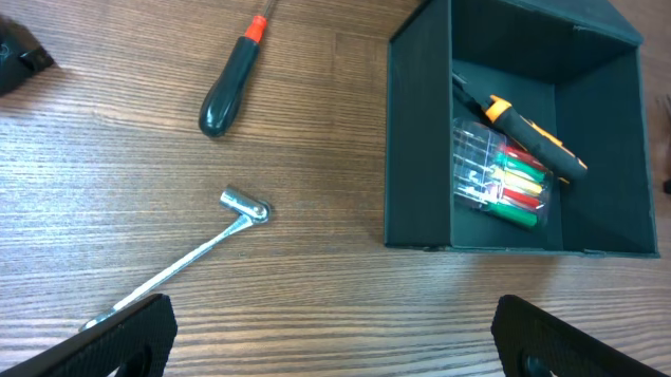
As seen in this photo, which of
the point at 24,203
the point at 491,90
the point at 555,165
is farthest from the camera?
the point at 491,90

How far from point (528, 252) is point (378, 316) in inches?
4.59

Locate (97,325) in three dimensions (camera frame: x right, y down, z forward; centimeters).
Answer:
(-5.0, 2.9, 7.2)

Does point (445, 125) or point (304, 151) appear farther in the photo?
point (304, 151)

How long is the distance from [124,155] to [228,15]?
0.128 m

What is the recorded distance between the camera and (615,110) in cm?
29.8

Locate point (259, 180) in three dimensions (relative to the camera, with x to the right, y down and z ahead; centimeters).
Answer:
(-5.5, -0.6, 24.8)

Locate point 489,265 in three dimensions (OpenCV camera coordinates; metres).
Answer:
(0.138, 0.069, 0.304)

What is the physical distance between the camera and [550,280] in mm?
324

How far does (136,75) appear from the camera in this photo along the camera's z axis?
231 mm

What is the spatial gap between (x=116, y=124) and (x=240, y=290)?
13.7 centimetres

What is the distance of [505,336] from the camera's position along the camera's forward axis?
90 mm

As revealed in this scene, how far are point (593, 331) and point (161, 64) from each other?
44.9 centimetres

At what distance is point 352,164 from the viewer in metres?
0.273

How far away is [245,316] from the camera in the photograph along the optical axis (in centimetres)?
23.2

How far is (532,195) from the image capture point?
1.015ft

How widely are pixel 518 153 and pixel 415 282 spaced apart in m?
0.148

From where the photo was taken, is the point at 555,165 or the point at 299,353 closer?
the point at 299,353

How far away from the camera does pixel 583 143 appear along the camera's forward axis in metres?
0.324

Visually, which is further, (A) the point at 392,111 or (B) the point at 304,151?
(A) the point at 392,111

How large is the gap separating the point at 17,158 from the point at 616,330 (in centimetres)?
52.2

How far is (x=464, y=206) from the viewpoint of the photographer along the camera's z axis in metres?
0.303

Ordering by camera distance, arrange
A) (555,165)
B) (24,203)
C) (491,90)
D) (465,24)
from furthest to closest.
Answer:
(491,90), (555,165), (465,24), (24,203)
